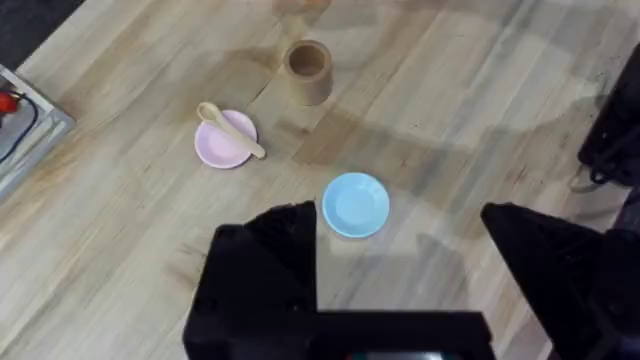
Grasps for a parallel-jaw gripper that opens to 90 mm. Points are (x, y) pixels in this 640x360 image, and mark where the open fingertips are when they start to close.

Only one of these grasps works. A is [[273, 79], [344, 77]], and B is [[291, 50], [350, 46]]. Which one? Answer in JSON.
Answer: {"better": "A", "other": "slips"}

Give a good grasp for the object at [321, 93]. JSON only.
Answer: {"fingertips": [[278, 78], [339, 71]]}

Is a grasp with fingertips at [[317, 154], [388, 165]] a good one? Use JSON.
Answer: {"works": false, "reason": "misses"}

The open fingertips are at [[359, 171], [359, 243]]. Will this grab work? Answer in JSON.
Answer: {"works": true}

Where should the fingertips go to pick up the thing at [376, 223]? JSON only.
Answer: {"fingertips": [[319, 196], [391, 216]]}

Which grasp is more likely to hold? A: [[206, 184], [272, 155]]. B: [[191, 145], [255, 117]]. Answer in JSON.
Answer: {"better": "B", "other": "slips"}

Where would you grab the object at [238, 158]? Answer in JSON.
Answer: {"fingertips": [[195, 157], [254, 118]]}

